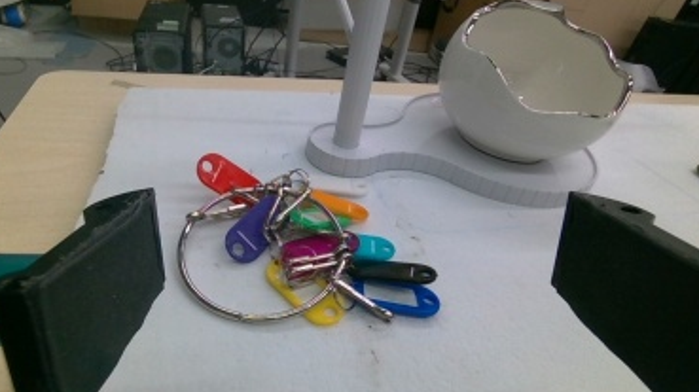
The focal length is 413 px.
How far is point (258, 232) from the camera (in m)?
0.229
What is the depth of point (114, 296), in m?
0.070
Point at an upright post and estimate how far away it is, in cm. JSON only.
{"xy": [370, 42], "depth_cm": 27.0}
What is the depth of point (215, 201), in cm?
24.3
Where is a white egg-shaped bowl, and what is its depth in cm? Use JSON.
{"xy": [531, 90], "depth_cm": 36.9}
